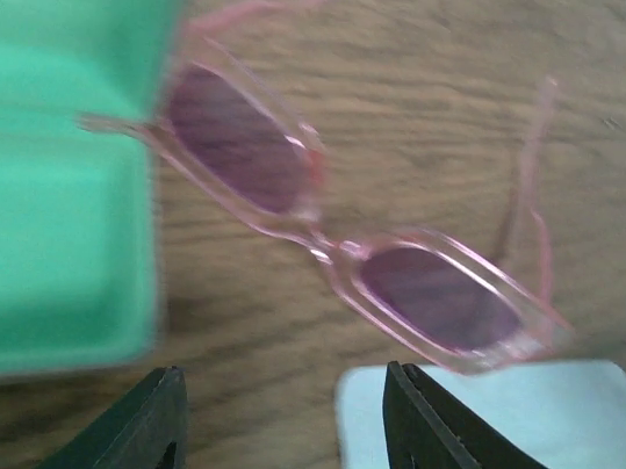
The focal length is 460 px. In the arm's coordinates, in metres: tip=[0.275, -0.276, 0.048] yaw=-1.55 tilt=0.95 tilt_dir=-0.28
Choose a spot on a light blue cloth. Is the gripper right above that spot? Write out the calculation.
Light blue cloth: pixel (571, 415)
Where the gripper would land: (235, 407)
Gap right in the image ~ 0.129 m
Gap up in the image ~ -0.001 m
Image right, in the arm's axes = (cos(yaw), sin(yaw)) = (cos(-1.55), sin(-1.55)) = (0.021, -1.000)
Image up, in the arm's axes = (-sin(yaw), cos(yaw)) = (1.000, 0.021)
Move = gap right * image right + gap up * image up = 0.129 * (0.021, -1.000) + (-0.001) * (1.000, 0.021) = (0.002, -0.129) m
Goal = tip + move = (0.275, -0.276) + (0.002, -0.129) = (0.277, -0.405) m
Distance to move = sqrt(0.002**2 + (-0.129)**2) = 0.129 m
Lined up (within 0.02 m)? 0.129 >= 0.02, so no
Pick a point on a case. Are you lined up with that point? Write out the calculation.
Case: pixel (31, 233)
Where the gripper would land: (235, 407)
Gap right in the image ~ -0.060 m
Gap up in the image ~ 0.042 m
Image right, in the arm's axes = (cos(yaw), sin(yaw)) = (cos(-1.55), sin(-1.55)) = (0.021, -1.000)
Image up, in the arm's axes = (-sin(yaw), cos(yaw)) = (1.000, 0.021)
Move = gap right * image right + gap up * image up = -0.060 * (0.021, -1.000) + 0.042 * (1.000, 0.021) = (0.041, 0.061) m
Goal = tip + move = (0.275, -0.276) + (0.041, 0.061) = (0.316, -0.215) m
Distance to move = sqrt(0.041**2 + 0.061**2) = 0.073 m
Lined up (within 0.02 m)? 0.073 >= 0.02, so no
